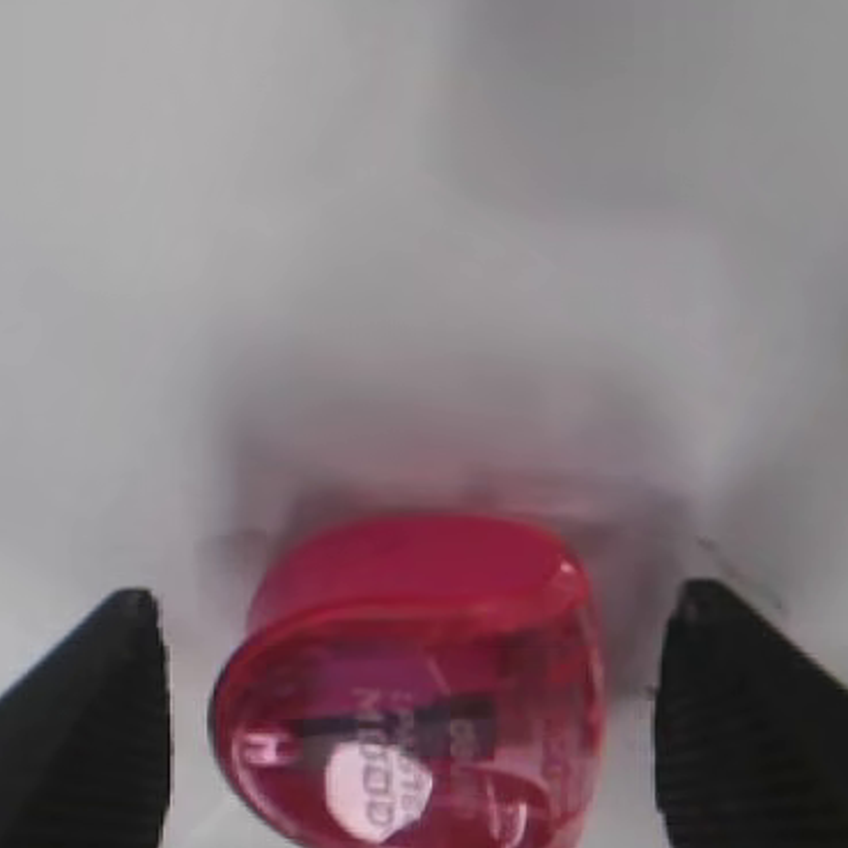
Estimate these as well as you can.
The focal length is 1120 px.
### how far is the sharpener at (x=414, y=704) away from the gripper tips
1.1 cm

